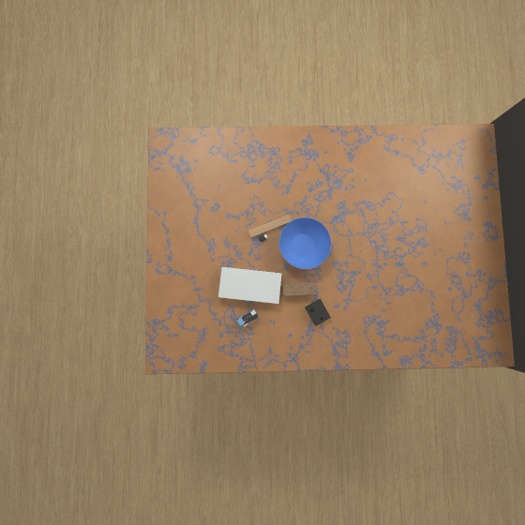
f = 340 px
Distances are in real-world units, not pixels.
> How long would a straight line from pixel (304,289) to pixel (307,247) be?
138 millimetres.
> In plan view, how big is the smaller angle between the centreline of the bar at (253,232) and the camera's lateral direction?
22 degrees.
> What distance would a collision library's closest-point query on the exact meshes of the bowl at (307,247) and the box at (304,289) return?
44 millimetres.
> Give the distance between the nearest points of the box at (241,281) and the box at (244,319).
24 millimetres.
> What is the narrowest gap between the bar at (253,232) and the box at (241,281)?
104 millimetres.
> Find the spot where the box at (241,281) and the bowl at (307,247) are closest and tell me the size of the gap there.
39 millimetres.
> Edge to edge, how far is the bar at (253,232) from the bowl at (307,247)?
22 millimetres.
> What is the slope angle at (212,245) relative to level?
0 degrees.
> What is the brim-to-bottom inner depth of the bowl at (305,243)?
48 millimetres.
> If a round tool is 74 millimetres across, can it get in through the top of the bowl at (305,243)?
Yes.
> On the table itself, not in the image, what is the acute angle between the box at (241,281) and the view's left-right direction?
6 degrees.
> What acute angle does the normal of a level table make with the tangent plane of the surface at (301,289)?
90 degrees.
